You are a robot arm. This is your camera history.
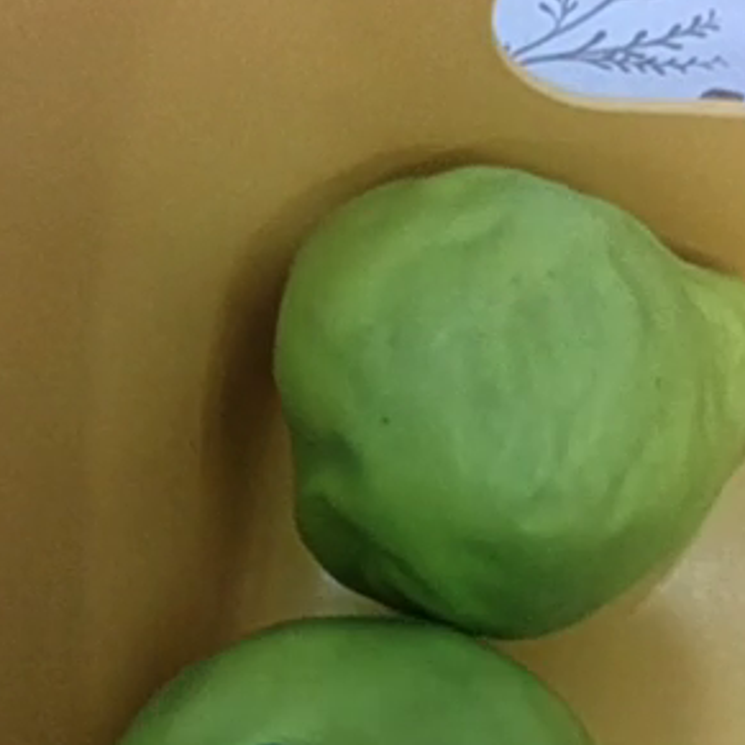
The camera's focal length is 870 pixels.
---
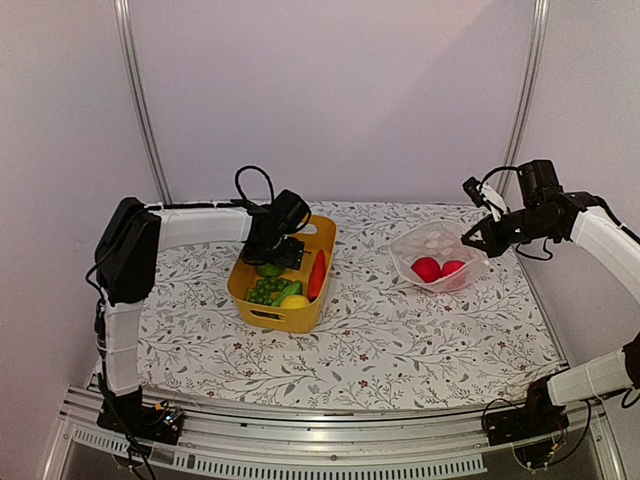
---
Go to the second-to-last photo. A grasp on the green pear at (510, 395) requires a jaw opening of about 6 centimeters.
